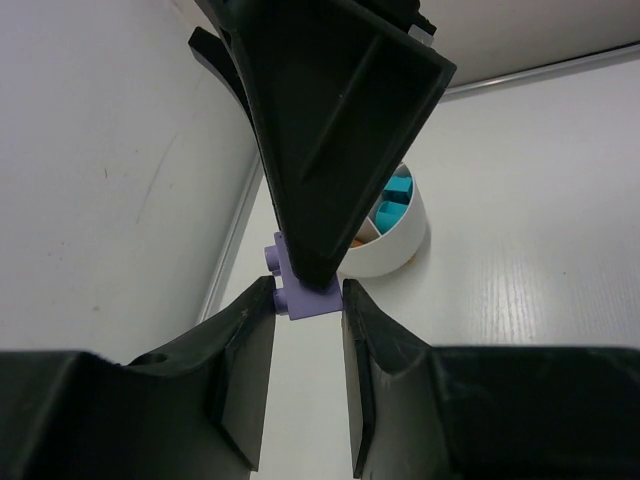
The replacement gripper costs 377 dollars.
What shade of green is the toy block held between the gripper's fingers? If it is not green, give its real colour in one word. Purple
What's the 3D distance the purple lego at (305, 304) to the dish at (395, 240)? ~31.9 cm
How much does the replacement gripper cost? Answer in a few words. 377 dollars
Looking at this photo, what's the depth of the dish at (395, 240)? ~43.5 cm
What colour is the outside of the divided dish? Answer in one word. White
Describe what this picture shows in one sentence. A small toy block is held between gripper fingers while another gripper reaches in from above, with a divided dish of small pieces on the table behind.
